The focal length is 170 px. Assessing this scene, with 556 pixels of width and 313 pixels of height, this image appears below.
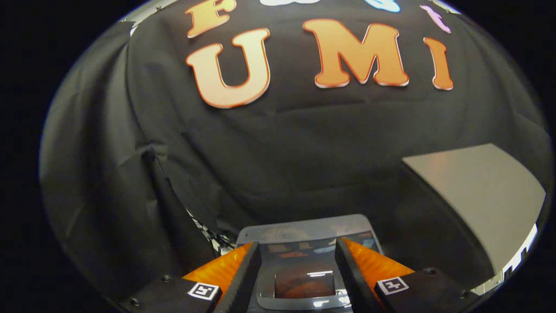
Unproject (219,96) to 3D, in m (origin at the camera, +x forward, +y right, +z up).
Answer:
(0.562, -0.212, 0.244)

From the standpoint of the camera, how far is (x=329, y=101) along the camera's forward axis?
0.55 m

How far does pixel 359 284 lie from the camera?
0.06 meters

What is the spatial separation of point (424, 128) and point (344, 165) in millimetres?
418

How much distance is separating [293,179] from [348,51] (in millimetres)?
597

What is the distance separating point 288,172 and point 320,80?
39.9cm

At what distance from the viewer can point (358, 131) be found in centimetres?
57.2

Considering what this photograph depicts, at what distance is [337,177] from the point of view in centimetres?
64.6

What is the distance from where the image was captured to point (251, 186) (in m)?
0.70

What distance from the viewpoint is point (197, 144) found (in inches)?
25.42

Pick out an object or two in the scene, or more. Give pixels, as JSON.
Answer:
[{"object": "washing machine", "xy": [304, 275]}, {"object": "little square tag", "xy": [203, 291]}]

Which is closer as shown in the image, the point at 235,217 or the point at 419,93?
the point at 419,93

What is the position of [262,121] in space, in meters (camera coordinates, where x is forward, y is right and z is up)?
(0.594, -0.057, 0.138)

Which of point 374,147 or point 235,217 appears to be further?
point 235,217

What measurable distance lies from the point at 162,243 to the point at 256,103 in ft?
2.35

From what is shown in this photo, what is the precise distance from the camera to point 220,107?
1.898ft

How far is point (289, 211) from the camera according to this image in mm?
733

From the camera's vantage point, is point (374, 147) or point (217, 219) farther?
point (217, 219)
